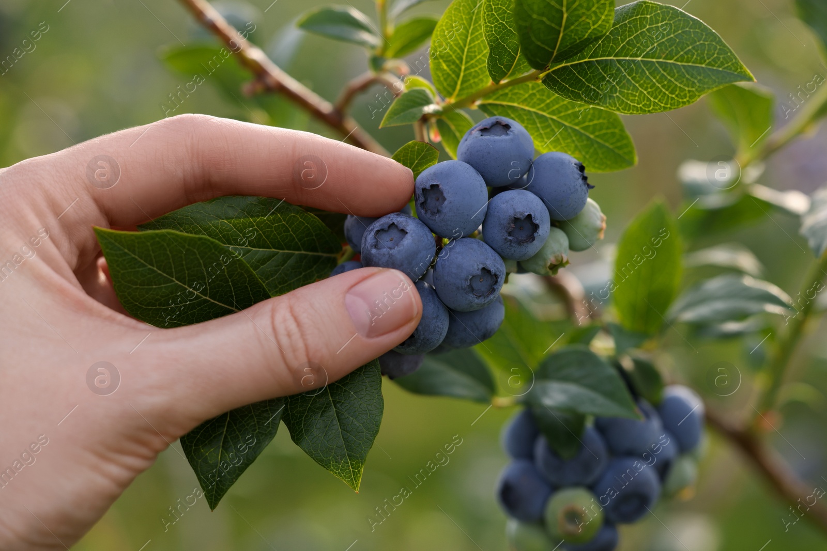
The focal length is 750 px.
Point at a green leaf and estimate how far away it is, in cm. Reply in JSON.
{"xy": [261, 237], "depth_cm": 16.0}
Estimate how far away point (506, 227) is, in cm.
15.4
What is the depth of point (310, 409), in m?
0.159
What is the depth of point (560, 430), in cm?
20.2
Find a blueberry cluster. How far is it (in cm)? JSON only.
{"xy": [477, 235], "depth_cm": 16.4}
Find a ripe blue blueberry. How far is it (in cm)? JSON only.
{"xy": [450, 199], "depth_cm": 15.0}
